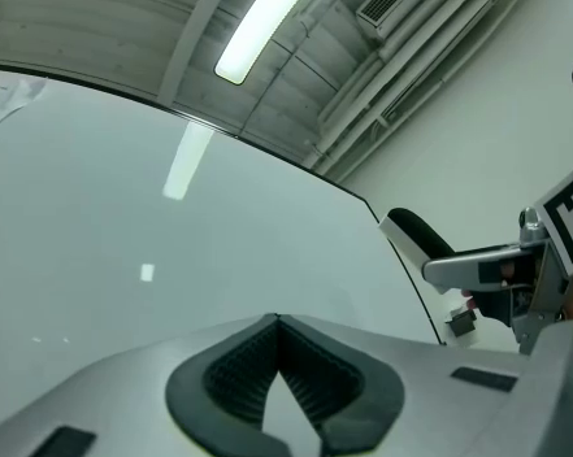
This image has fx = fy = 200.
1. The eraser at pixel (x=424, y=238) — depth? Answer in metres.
The eraser at pixel (x=424, y=238) sits about 0.19 m away.
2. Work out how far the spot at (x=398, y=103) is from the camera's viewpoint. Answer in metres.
Looks like 1.36 m.
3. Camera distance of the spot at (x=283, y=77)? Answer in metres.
I'd say 1.25 m.
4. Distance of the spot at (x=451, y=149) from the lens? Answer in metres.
Around 1.15 m.
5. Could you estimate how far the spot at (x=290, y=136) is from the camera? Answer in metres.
Estimated at 1.74 m.
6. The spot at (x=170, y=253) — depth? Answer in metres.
Its depth is about 0.17 m.
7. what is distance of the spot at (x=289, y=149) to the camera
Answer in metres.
1.85 m or so.
